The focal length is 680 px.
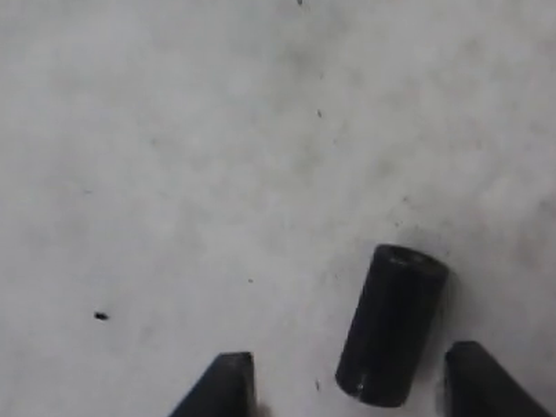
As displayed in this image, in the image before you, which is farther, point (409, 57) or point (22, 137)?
point (22, 137)

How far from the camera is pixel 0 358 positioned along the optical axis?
208 millimetres

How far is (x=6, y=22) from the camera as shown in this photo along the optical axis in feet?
0.658

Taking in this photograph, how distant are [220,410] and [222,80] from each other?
10.1cm

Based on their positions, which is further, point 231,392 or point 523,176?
point 523,176

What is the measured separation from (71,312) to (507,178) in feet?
0.409

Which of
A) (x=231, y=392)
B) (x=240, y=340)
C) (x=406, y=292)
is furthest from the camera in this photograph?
(x=240, y=340)

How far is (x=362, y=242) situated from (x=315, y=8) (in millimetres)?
59

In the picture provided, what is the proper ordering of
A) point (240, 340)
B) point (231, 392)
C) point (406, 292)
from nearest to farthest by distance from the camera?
point (231, 392), point (406, 292), point (240, 340)

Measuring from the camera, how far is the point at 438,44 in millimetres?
155

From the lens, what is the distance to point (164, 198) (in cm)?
18.5

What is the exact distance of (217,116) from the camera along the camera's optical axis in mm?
178

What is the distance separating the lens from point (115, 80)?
18.8 centimetres

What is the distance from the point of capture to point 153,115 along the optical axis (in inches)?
7.27

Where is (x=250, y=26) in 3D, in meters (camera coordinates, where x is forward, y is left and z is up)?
(0.173, 0.007, 0.046)

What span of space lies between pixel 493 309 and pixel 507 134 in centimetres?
4.1

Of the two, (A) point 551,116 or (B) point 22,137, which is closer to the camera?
(A) point 551,116

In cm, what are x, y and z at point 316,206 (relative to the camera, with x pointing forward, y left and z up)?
(16.9, -1.0, 0.1)

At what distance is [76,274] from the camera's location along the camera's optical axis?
0.196m

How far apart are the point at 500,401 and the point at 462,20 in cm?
9.4

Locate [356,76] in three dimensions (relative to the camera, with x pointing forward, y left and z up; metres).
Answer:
(0.163, -0.019, 0.032)

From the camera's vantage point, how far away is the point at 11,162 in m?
0.202
